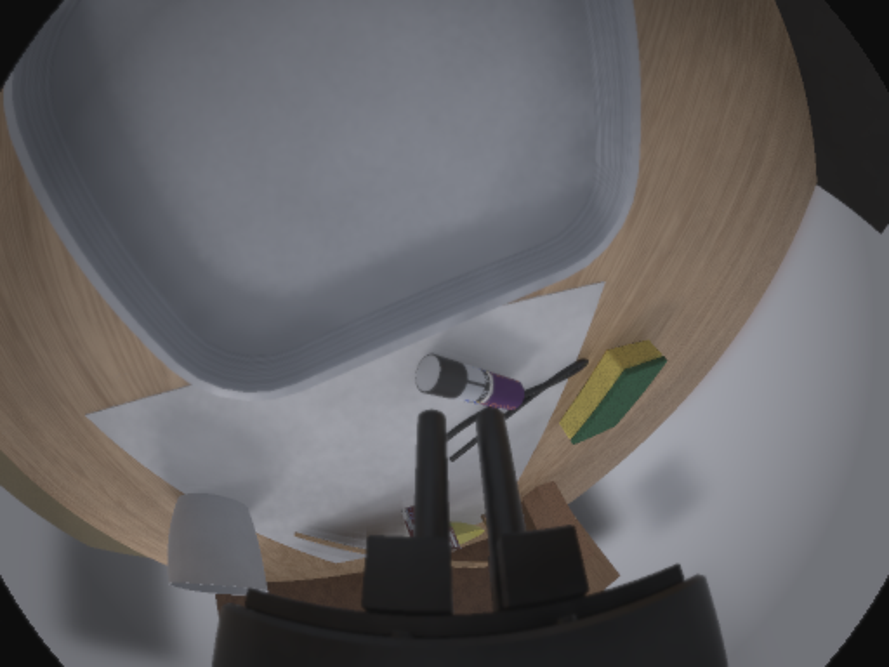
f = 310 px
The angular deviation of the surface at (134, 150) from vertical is 90 deg.
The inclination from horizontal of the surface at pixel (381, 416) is 0 deg.
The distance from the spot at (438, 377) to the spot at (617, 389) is 146 millimeters.
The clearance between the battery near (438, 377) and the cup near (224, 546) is 179 millimeters.
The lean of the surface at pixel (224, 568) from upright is 1 deg.
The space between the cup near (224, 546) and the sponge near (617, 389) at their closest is 274 millimeters.
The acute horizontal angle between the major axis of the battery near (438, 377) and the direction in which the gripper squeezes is 38 deg.
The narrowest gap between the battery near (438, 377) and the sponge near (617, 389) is 81 millimeters.
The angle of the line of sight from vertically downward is 47 deg.
